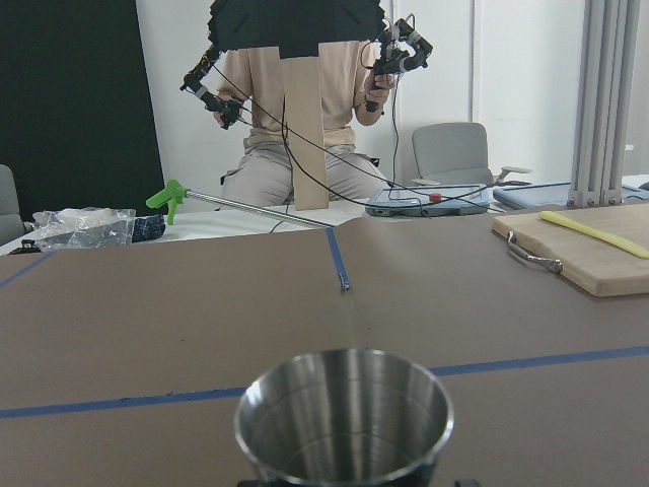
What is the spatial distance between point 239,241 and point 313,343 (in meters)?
0.322

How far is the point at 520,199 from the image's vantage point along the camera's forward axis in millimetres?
1109

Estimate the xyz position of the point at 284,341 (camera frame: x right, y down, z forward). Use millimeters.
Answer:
(-33, 76, 378)

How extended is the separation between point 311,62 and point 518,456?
112.9cm

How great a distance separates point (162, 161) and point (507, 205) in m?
1.889

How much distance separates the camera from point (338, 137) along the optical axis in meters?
1.722

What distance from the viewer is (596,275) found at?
41.2 centimetres

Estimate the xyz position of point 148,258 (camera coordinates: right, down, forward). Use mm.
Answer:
(-232, 16, 620)

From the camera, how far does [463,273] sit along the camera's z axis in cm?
48.7

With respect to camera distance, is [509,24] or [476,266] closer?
[476,266]

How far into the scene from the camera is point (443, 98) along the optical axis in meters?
2.577

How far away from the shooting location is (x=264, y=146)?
1722 mm

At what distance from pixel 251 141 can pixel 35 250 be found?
39.70 inches

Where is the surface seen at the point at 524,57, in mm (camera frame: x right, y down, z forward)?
(1081, -1023, 2551)

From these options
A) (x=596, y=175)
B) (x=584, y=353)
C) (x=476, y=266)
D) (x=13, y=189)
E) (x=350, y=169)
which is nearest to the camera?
(x=584, y=353)

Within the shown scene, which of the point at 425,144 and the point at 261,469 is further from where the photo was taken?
the point at 425,144

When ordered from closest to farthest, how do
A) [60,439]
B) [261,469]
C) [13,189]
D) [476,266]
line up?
1. [261,469]
2. [60,439]
3. [476,266]
4. [13,189]

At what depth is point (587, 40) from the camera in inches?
24.86

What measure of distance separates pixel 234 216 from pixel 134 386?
982 mm

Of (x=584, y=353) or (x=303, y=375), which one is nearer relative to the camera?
(x=303, y=375)

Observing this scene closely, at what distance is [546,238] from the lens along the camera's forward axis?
1.716 ft

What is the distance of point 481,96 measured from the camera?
2591mm

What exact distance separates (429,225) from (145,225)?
0.704 m
